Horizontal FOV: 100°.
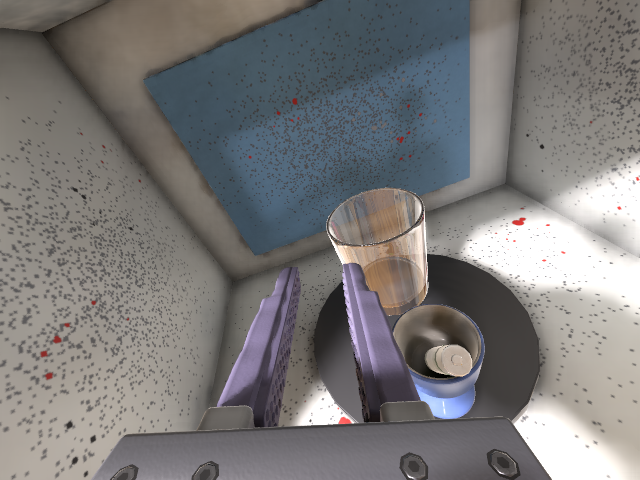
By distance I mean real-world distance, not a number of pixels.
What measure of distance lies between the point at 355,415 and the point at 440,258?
0.170 m

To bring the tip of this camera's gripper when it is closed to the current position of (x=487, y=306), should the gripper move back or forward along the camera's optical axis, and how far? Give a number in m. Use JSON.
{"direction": "forward", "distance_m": 0.056}

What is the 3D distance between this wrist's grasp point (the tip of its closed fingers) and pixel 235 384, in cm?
9.3

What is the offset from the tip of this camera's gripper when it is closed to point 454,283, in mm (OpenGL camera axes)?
(125, -18, -83)

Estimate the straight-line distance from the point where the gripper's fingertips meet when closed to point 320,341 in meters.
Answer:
0.109

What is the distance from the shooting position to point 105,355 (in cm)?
17.7

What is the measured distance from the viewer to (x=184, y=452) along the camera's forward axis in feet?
0.170

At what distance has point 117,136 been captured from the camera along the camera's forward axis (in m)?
0.264

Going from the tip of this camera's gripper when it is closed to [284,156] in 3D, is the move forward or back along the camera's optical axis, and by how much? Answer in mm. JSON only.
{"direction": "forward", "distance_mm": 126}

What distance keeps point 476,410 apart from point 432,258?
5.65 inches

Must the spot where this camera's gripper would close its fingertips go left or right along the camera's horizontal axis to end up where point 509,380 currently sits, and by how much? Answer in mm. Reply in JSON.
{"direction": "right", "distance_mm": 126}

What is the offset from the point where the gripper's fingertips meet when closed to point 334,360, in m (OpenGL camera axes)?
(0.012, -0.081, -0.064)

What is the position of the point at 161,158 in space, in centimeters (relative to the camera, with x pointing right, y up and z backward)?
(-16.9, 8.7, -28.4)

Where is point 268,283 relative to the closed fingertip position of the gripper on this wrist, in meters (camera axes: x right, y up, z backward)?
(-0.071, -0.036, -0.198)

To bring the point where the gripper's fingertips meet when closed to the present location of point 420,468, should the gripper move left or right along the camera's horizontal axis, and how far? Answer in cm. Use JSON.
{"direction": "right", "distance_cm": 1.6}

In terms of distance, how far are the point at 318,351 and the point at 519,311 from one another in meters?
0.169

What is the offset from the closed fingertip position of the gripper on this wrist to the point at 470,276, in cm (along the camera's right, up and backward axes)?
(14.0, -1.1, -8.3)

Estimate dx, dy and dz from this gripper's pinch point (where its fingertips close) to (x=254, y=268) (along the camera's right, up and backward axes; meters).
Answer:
(-0.095, -0.018, -0.218)

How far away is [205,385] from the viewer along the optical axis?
0.260m

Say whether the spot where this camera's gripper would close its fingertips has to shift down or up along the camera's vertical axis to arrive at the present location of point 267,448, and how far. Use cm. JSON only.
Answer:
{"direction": "down", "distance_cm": 1.7}
